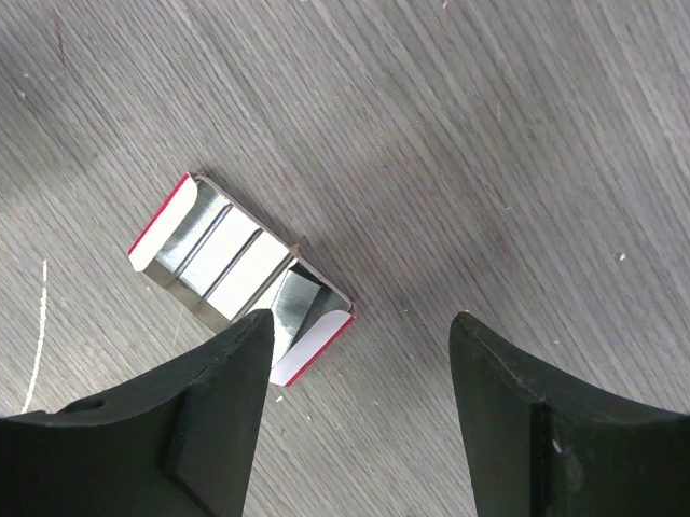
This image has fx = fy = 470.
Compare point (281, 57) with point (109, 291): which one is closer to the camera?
point (281, 57)
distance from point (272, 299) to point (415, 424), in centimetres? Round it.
7 cm
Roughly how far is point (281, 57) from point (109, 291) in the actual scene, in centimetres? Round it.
11 cm
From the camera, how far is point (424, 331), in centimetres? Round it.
16 cm
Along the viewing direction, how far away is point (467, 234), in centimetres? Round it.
15 cm
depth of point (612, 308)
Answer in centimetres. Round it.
15 cm
